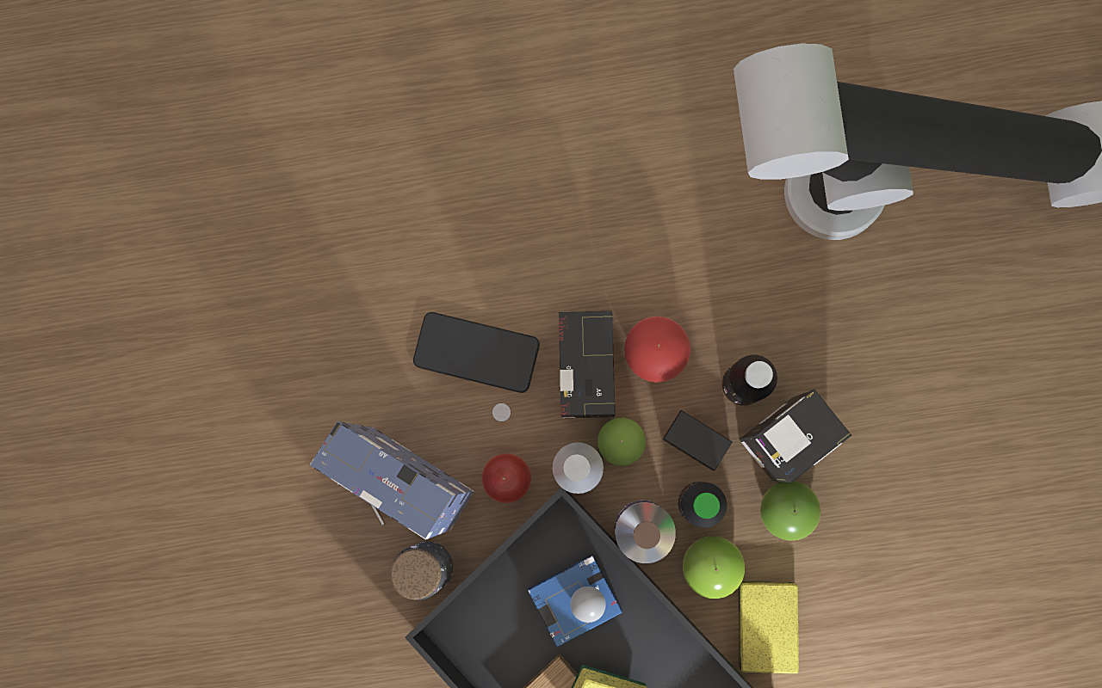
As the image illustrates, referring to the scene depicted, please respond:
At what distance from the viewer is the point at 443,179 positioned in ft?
5.126

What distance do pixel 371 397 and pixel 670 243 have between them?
1.422ft

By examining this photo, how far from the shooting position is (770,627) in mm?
1459

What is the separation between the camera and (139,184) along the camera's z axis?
1581mm

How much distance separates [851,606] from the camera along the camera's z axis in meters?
1.482

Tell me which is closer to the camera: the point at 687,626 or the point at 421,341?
the point at 687,626

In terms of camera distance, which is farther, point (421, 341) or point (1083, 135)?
point (421, 341)

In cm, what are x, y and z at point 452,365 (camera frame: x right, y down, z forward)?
(-12.6, 2.8, 152.8)

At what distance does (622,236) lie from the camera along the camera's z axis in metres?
1.543

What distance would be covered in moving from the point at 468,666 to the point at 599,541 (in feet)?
0.743

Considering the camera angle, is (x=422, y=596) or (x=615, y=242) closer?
(x=422, y=596)

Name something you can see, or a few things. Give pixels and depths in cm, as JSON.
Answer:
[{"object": "box", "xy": [560, 594], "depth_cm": 146.5}]

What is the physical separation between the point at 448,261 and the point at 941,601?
75.3 cm

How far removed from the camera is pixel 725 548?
4.715 feet

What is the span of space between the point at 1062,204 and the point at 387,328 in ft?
2.795

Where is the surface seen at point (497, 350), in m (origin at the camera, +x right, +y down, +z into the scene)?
(-0.069, 0.008, 1.527)

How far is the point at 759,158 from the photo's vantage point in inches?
44.14

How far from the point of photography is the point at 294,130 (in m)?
1.579
